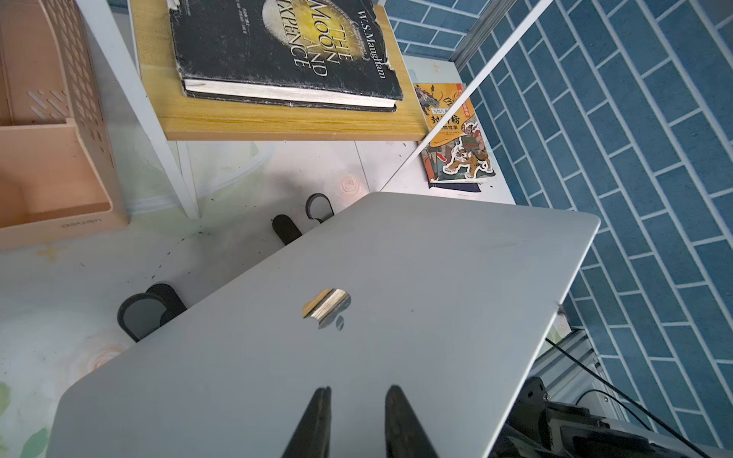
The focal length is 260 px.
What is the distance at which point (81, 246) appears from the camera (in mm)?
285

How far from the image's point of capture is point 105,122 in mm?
328

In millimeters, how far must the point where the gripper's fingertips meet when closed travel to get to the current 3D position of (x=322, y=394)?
15

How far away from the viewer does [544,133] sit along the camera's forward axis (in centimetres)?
59.0

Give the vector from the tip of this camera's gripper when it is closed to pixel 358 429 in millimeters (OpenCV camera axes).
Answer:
(0, 26, 18)

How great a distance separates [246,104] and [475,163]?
505 millimetres

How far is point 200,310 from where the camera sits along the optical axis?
223 millimetres

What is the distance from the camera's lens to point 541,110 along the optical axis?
58.6 cm

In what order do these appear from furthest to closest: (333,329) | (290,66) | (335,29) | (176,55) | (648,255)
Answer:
(648,255)
(335,29)
(290,66)
(176,55)
(333,329)

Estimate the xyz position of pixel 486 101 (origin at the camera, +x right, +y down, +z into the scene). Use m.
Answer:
(0.341, -0.355, 0.681)

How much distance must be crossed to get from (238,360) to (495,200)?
0.632 metres

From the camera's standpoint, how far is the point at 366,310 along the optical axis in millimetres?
165

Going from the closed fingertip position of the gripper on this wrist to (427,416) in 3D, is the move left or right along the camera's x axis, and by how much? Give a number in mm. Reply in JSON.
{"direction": "right", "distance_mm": 29}

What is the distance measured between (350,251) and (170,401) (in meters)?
0.155

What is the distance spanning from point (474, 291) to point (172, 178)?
0.911 feet

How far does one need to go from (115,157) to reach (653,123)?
834mm

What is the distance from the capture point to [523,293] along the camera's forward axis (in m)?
0.141

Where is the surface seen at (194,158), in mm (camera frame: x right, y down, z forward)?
(-230, -112, 359)

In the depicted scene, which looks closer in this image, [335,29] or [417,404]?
[417,404]

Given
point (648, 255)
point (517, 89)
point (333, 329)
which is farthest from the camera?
point (517, 89)

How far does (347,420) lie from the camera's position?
0.117m

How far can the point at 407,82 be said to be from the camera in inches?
13.08

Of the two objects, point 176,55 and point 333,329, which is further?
point 176,55

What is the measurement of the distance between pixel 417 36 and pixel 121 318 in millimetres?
768

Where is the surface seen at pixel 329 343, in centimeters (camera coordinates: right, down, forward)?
(-1.8, 5.5, 15.2)

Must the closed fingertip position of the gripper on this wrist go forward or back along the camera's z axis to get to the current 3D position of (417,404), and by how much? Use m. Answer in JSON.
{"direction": "forward", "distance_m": 0.020}

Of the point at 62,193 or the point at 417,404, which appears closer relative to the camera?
the point at 417,404
